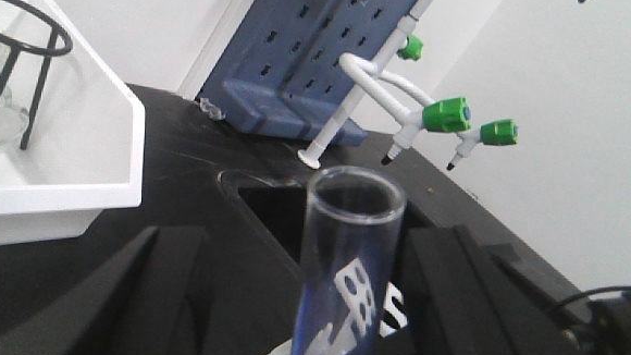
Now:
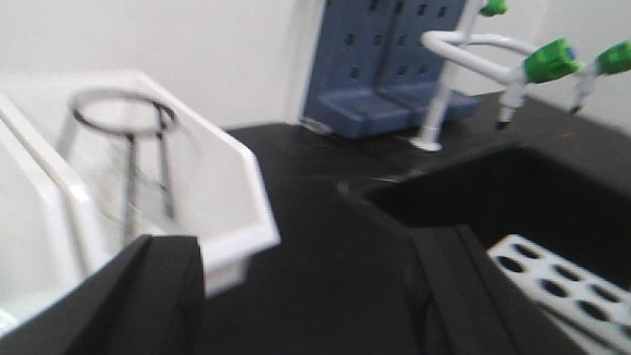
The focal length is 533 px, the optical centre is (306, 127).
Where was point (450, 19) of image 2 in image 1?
[368, 50]
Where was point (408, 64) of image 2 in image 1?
[316, 80]
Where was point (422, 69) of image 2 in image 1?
[328, 88]
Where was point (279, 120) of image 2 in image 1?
[173, 91]
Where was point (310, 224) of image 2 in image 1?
[176, 202]
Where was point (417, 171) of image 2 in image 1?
[294, 182]
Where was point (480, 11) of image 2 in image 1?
[398, 51]
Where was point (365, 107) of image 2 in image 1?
[264, 106]
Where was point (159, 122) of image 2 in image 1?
[49, 44]
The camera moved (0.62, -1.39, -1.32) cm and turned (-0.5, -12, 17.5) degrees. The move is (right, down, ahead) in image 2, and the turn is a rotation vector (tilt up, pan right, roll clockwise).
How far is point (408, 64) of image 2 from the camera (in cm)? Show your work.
In image 1: (316, 80)
Lens distortion: small
Without the rotation = (316, 80) rotated by (0.5, 12, -17.5) degrees = (412, 56)
Parallax in y = 56 - 64 = -8 px, too small to triangulate
Estimated depth ≈ 98.2 cm
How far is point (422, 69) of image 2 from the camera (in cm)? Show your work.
In image 1: (328, 88)
Lens distortion: small
Without the rotation = (328, 88) rotated by (0.5, 12, -17.5) degrees = (427, 60)
Parallax in y = 60 - 69 = -9 px, too small to triangulate
Estimated depth ≈ 102.5 cm
